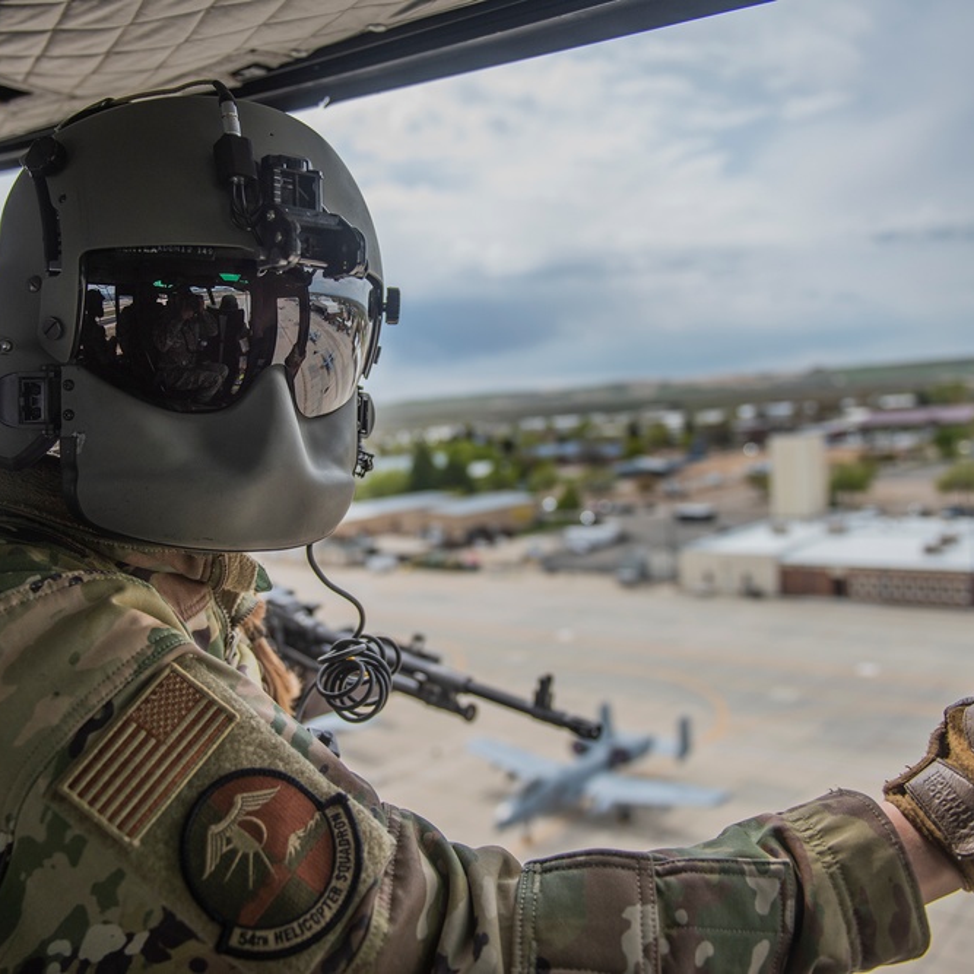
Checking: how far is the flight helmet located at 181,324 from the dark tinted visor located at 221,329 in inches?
1.0 inches

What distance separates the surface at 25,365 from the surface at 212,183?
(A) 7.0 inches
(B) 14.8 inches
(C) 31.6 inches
A

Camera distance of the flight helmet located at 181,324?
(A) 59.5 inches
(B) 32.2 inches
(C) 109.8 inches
B

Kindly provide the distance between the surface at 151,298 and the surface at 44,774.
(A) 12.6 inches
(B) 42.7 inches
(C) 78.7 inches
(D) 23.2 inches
A

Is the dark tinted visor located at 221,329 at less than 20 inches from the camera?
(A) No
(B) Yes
A

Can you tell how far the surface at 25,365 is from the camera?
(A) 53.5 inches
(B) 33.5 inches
B

